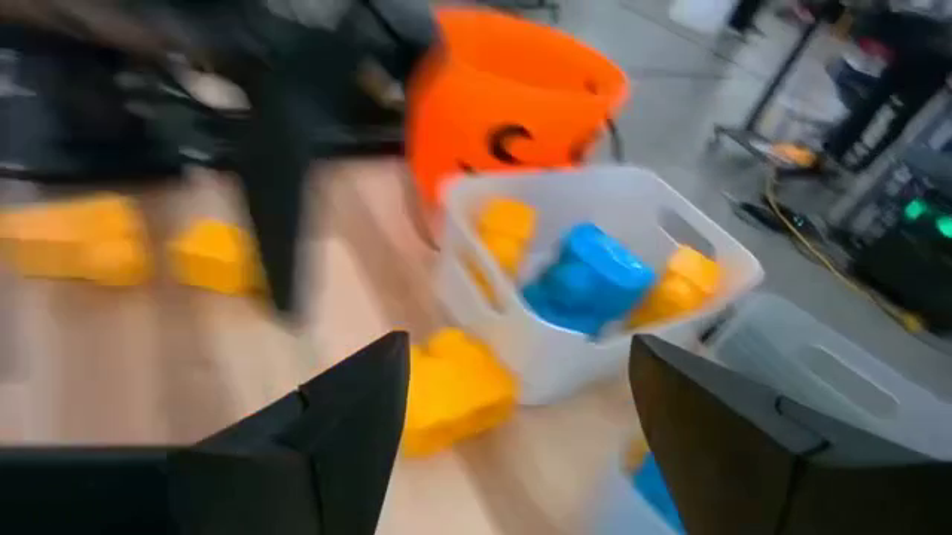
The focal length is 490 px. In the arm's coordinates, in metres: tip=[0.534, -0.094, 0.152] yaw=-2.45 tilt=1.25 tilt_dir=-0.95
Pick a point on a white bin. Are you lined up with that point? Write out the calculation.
White bin: pixel (613, 195)
Going straight down, the gripper lands: below the image
Offset right in the image: about 0.125 m
Offset up in the image: about 0.280 m
Image right, in the arm's axes = (cos(yaw), sin(yaw)) = (cos(-2.45), sin(-2.45)) = (-0.770, -0.638)
Image up, in the arm's axes = (-sin(yaw), cos(yaw)) = (0.638, -0.770)
Move = offset right * image right + offset up * image up = 0.125 * (-0.770, -0.638) + 0.280 * (0.638, -0.770) = (0.082, -0.295) m
Goal = tip + move = (0.534, -0.094) + (0.082, -0.295) = (0.616, -0.389) m
Length of the move = sqrt(0.082^2 + (-0.295)^2) = 0.306 m
Lined up (within 0.02 m)? 0.306 >= 0.02, so no
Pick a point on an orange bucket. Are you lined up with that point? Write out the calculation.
Orange bucket: pixel (516, 91)
Going straight down, the gripper lands: below the image
Offset right in the image: about 0.022 m
Offset up in the image: about 0.261 m
Image right, in the arm's axes = (cos(yaw), sin(yaw)) = (cos(-2.45), sin(-2.45)) = (-0.770, -0.638)
Image up, in the arm's axes = (-sin(yaw), cos(yaw)) = (0.638, -0.770)
Move = offset right * image right + offset up * image up = 0.022 * (-0.770, -0.638) + 0.261 * (0.638, -0.770) = (0.150, -0.215) m
Goal = tip + move = (0.534, -0.094) + (0.150, -0.215) = (0.684, -0.309) m
Length of the move = sqrt(0.150^2 + (-0.215)^2) = 0.262 m
Lined up (within 0.02 m)? 0.262 >= 0.02, so no
